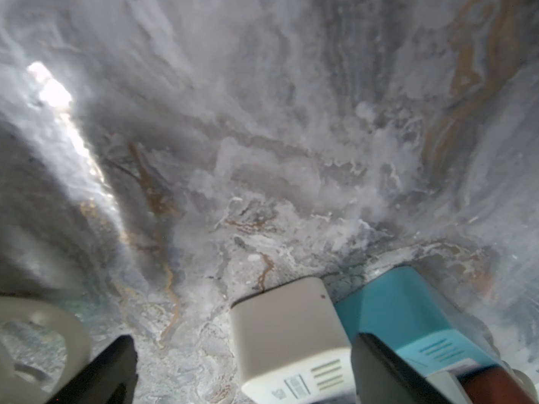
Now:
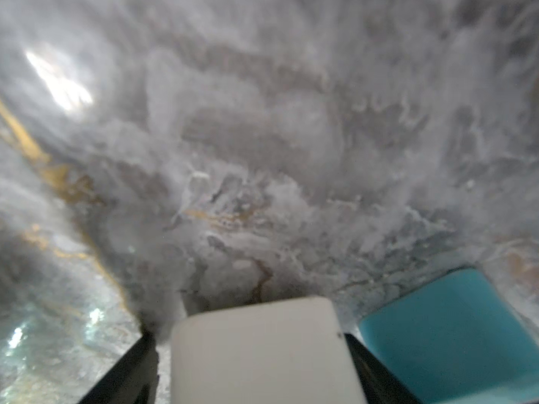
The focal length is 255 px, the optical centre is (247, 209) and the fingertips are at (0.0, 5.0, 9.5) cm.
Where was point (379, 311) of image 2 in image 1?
[347, 297]
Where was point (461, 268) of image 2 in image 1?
[402, 264]
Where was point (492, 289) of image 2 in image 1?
[422, 278]
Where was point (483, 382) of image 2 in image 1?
[409, 340]
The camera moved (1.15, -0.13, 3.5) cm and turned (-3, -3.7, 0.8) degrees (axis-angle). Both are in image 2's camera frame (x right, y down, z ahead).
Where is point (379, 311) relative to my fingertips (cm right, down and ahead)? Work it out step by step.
Match in image 1: (347, 297)
Lens distortion: small
Without the rotation = (347, 297) rotated by (3, 3.7, -0.8) degrees = (366, 283)
Parallax in y = 283 - 311 = -28 px
Pixels from centre = 283 - 209 = 74 px
Depth = (focal length * move down - pixels from centre * move ahead) / parallax = (255 * (-0.13) - 74 * 3.5) / (-28) = (-33.15 - 259) / (-28) = -292.15 / (-28) = 10.4 cm
Right of the camera ~ 5.4 cm
Down from the camera ~ 3.9 cm
Offset = (right, down, depth) - fingertips = (5.4, 3.9, 10.4) - (0.0, 5.0, 9.5) = (5.4, -1.1, 0.9) cm
Would closing now pinch that exact spot? no
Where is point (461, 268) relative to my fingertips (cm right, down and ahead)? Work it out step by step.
Match in image 1: (402, 264)
Lens distortion: small
Without the rotation = (402, 264) rotated by (3, 3.7, -0.8) degrees = (425, 250)
Parallax in x = 425 - 461 = -36 px
Pixels from centre = 425 - 247 = 178 px
Depth = (focal length * move right - pixels from centre * move ahead) / parallax = (255 * 1.15 - 178 * 3.5) / (-36) = (293.25 - 623) / (-36) = -329.75 / (-36) = 9.2 cm
Right of the camera = (x - centre x) * depth / focal length = (461 - 247) * 9.2 / 255 = 7.7 cm
Down from the camera = (y - centre y) * depth / focal length = (268 - 209) * 9.2 / 255 = 2.1 cm
Offset = (right, down, depth) - fingertips = (7.7, 2.1, 9.2) - (0.0, 5.0, 9.5) = (7.7, -2.9, -0.3) cm
Would closing now pinch that exact spot? no
